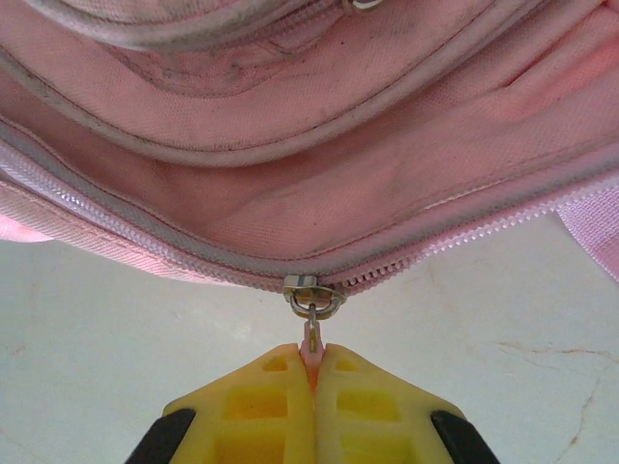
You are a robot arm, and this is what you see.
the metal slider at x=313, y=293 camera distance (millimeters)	110
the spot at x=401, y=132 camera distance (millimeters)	125
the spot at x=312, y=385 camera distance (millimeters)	74
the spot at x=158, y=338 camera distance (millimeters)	182
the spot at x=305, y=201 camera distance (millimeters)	124
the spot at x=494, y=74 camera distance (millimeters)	118
